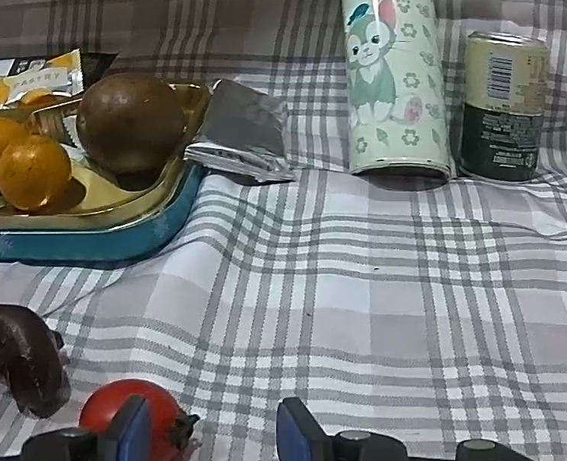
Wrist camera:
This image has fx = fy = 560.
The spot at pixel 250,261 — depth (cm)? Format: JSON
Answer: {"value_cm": 27.3}
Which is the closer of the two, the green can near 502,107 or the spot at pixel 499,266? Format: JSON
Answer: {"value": "spot at pixel 499,266"}
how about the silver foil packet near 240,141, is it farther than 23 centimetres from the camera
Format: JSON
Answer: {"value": true}
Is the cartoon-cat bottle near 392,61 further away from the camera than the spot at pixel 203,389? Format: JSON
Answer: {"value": true}
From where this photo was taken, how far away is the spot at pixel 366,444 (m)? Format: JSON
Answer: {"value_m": 0.091}
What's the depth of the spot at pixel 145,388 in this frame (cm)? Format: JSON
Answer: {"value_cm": 17.8}
